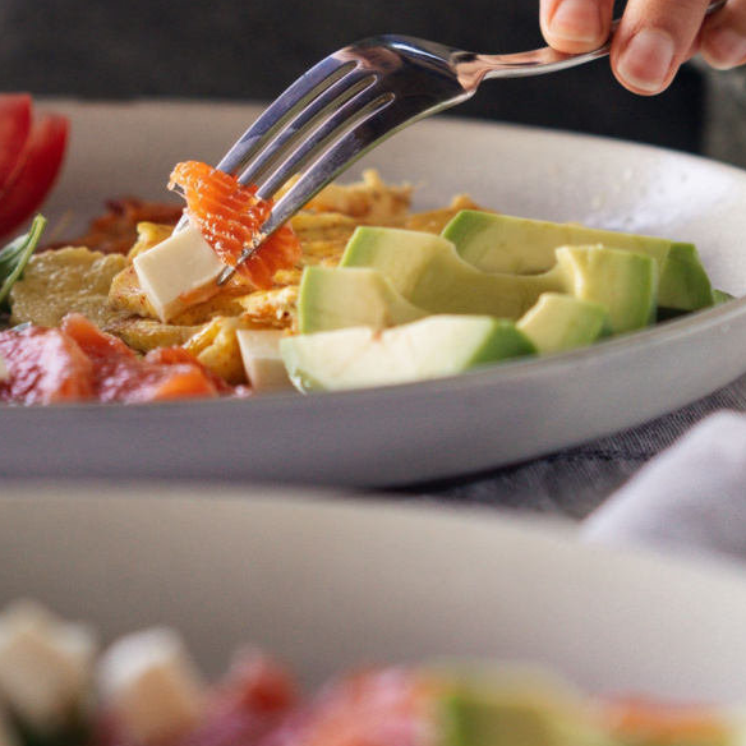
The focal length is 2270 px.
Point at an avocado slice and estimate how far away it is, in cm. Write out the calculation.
Pixel: (555, 234)
Opposite edges: (447, 229), (712, 284)
Apparent size = sqrt((712 - 447)^2 + (284 - 229)^2) = 271 px
Physical size: about 5.3 cm
Depth = focal length * physical size / apparent size = 2270 * 5.3 / 271 = 44.4 cm
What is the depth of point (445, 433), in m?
0.370
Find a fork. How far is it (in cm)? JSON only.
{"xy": [374, 107], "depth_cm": 48.6}
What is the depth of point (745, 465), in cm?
34.8
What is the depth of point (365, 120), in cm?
48.4
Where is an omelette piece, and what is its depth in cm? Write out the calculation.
Pixel: (231, 299)
Opposite edges: (15, 317), (475, 207)
Apparent size = sqrt((475 - 15)^2 + (317 - 207)^2) = 473 px
Physical size: about 10.0 cm
Depth = focal length * physical size / apparent size = 2270 * 10.0 / 473 = 48.0 cm
